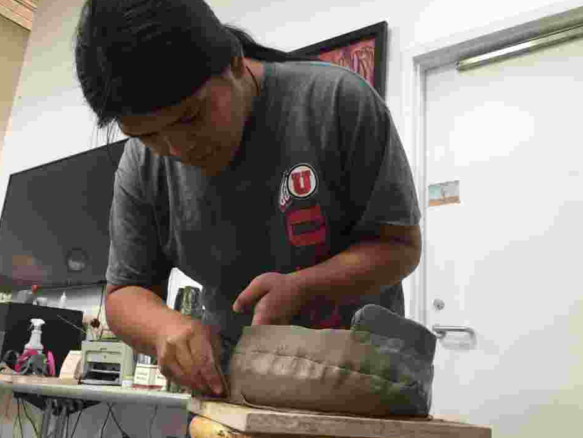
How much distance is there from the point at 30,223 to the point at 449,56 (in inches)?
99.1

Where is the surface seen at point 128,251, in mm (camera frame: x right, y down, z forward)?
(-258, 51, 881)

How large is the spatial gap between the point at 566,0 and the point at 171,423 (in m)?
2.22

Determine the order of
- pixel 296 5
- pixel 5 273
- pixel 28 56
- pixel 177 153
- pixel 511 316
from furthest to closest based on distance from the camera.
pixel 28 56 > pixel 5 273 > pixel 296 5 > pixel 511 316 > pixel 177 153

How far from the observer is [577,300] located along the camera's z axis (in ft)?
5.38

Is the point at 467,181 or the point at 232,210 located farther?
the point at 467,181

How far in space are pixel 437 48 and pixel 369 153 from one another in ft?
4.62

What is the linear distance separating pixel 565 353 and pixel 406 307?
504 mm

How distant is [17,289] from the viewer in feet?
10.4

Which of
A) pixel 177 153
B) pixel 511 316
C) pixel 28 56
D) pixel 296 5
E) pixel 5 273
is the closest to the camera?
pixel 177 153

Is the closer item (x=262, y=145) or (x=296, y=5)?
(x=262, y=145)

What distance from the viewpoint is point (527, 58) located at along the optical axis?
1.89 m

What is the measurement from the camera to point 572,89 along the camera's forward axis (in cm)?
178

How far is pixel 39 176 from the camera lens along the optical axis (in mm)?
3301

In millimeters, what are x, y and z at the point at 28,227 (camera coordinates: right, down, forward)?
(-1531, 51, 3256)

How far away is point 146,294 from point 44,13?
379 cm

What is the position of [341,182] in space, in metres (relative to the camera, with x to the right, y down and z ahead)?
(0.07, -0.05, 0.79)

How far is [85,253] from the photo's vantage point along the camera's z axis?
9.38 ft

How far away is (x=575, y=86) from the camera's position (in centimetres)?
178

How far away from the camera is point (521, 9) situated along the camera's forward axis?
73.4 inches

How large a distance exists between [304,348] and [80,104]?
312cm

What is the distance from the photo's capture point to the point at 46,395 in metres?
2.10

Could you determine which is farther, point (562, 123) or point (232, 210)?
point (562, 123)
